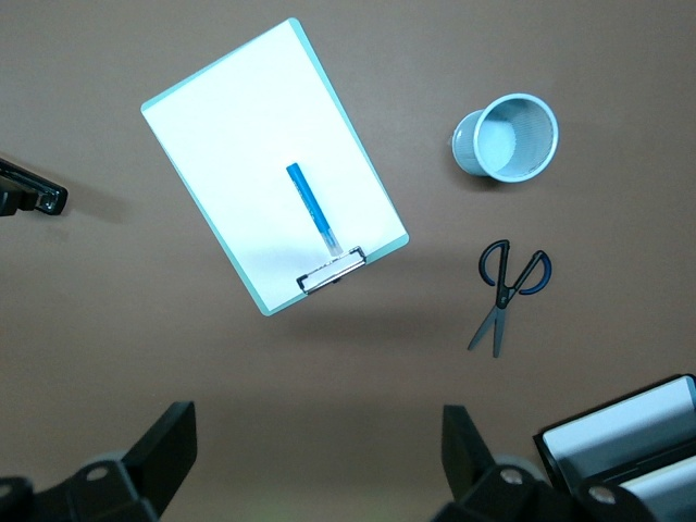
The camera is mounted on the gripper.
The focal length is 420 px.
How far from the camera would you say the clipboard located at (262, 111) is in inches? Reply in plain English.
About 20.5 in.
Up or down, going by the wrist camera, to point the end effector at the blue marker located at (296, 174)? Reply in plain English.
Camera frame says up.
Find the left/right offset of the clipboard located at (262, 111) relative to the tips of the gripper. Give it in inches. Reply in plain English.
I'd say 3.7 in left.
For the blue marker, what's the left/right correction for the gripper in inches? Reply in plain English.
It comes to 2.1 in left.
What distance is the blue marker from the camera at in inches? Reply in plain English.
Estimated at 20.6 in.
